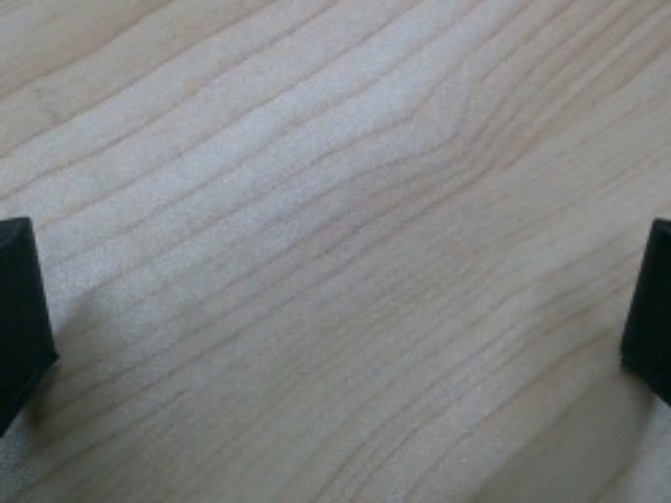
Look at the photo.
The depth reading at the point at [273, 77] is 12 cm.
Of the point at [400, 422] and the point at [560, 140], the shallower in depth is the point at [400, 422].
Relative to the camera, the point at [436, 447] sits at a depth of 10 cm.
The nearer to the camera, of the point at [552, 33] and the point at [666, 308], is the point at [666, 308].
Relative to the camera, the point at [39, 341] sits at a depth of 8 cm.
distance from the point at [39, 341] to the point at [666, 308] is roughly 9 cm
